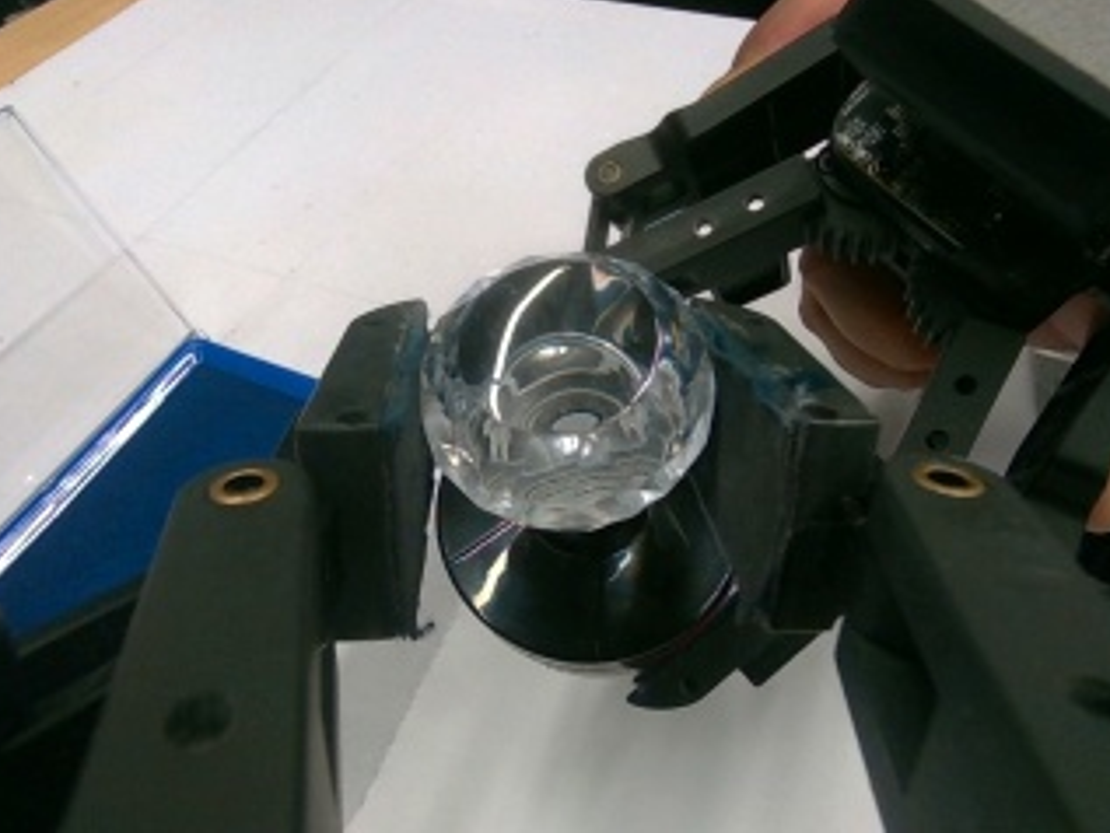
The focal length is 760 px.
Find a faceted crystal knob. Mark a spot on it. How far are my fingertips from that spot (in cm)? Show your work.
Where the fingertips would meet: at (553, 381), depth ≈ 10.8 cm
Faceted crystal knob: at (572, 404), depth ≈ 9.3 cm
Ahead = object depth − fingertip depth = 9.3 − 10.8 = -1.5 cm
Right of the fingertips ≈ 0.2 cm
Down from the fingertips ≈ 0.3 cm
Total distance = √(ahead² + right² + down²) = √((-1.5)² + 0.2² + 0.3²) = 1.5 cm
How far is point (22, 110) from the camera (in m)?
0.38
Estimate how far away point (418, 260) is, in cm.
30.5
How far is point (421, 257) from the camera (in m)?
0.31
